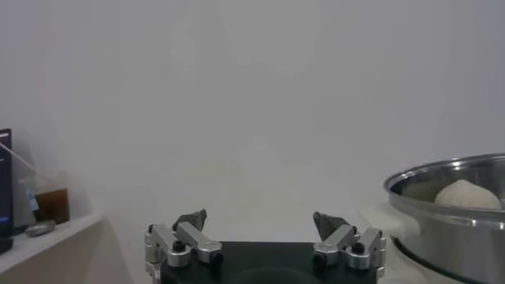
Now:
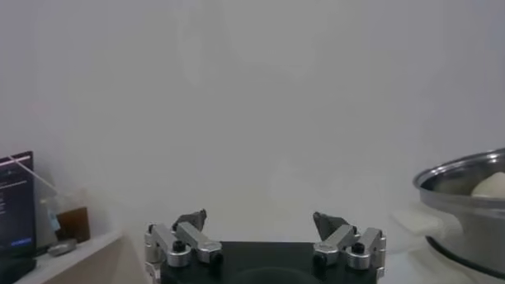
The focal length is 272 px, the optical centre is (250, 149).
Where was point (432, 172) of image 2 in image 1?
[402, 175]
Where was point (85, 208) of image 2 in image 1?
[65, 189]
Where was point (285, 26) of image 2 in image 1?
[276, 22]
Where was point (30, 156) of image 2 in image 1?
[8, 133]
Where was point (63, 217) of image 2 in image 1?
[42, 198]
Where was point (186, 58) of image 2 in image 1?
[176, 45]
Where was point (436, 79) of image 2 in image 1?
[416, 86]
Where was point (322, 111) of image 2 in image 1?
[306, 108]
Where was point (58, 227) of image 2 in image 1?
[36, 207]
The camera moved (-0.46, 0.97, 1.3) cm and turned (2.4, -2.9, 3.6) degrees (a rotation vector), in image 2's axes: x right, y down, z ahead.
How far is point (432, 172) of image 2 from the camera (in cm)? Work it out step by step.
Match in image 1: (402, 175)
Lens distortion: small
Without the rotation = (402, 175) rotated by (-2.4, 2.9, -3.6) degrees = (423, 177)
Disparity in x = 423 − 432 = -9 px, too small to triangulate
Depth ≈ 39.1 cm
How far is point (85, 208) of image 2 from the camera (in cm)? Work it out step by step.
Match in image 1: (65, 189)
Lens distortion: small
Without the rotation = (65, 189) rotated by (-2.4, 2.9, -3.6) degrees = (86, 210)
Disparity in y = 210 − 208 = 2 px, too small to triangulate
Depth ≈ 66.0 cm
